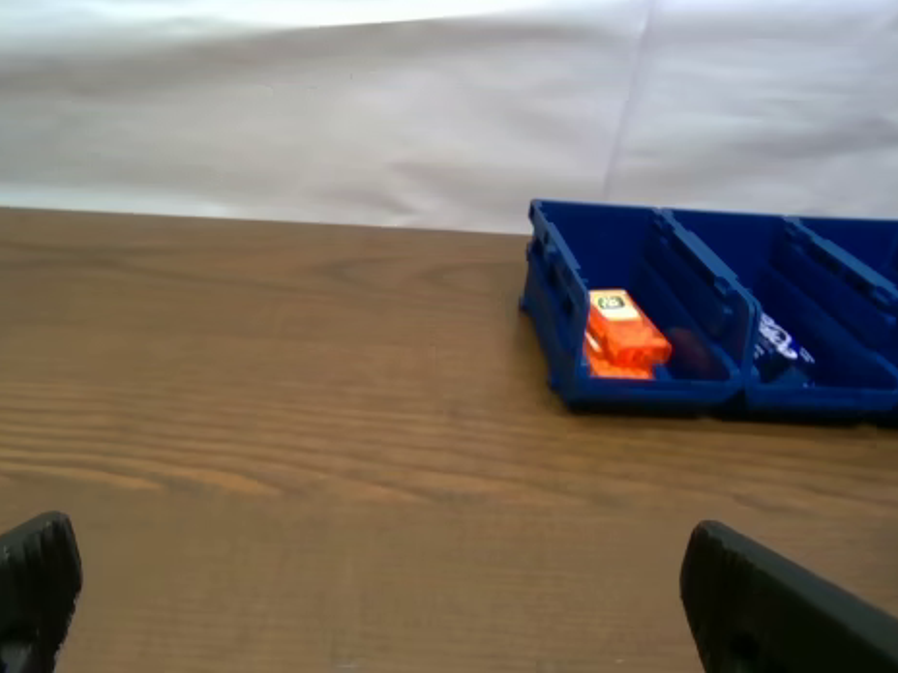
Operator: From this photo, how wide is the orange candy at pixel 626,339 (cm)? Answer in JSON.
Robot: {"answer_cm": 4.6}
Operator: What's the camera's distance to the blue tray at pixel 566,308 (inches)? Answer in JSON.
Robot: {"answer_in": 15.6}
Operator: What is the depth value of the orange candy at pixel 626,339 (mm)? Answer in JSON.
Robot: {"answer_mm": 385}
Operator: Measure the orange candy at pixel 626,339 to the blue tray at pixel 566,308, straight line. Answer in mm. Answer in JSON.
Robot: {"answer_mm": 40}
